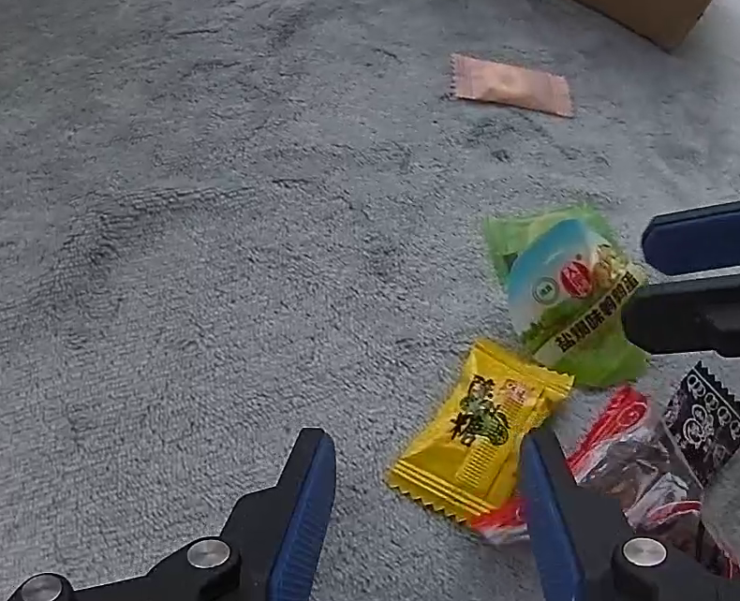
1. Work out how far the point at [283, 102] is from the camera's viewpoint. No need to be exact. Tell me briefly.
Maybe 18 centimeters.
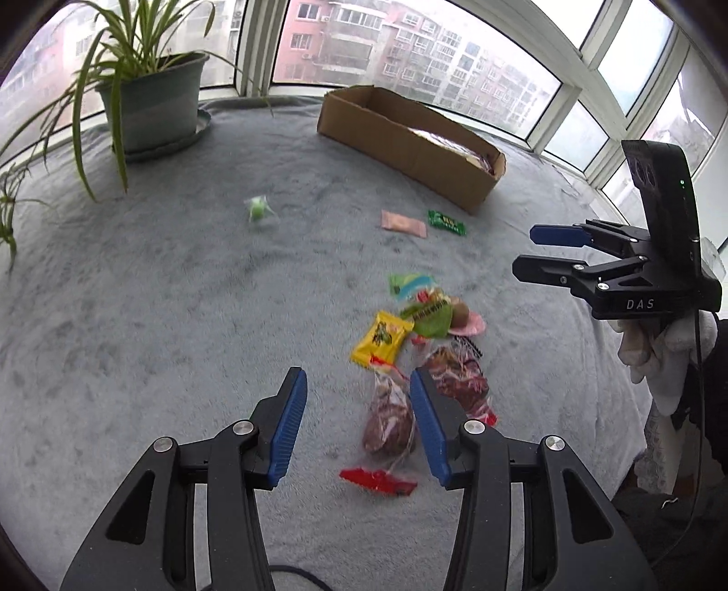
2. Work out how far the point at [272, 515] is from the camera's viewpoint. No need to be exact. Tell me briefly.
Maybe 12 centimeters.
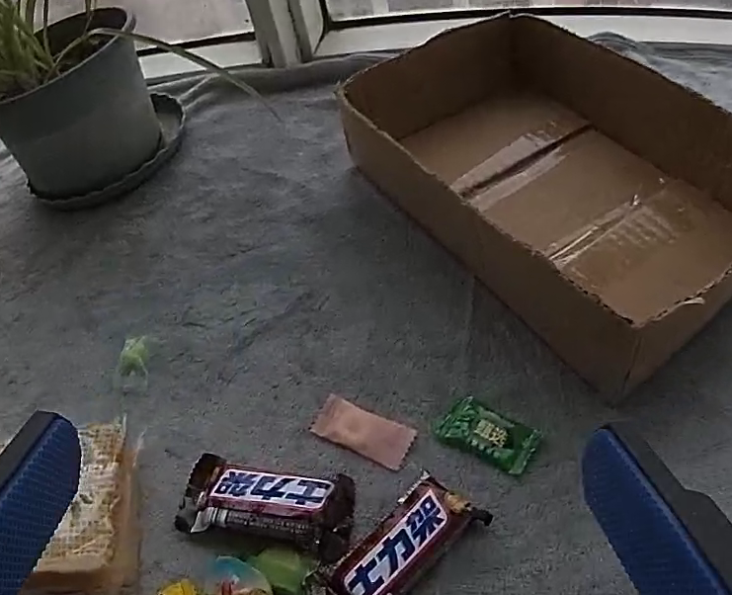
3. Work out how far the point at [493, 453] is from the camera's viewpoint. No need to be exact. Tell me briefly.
Maybe 27 centimeters.
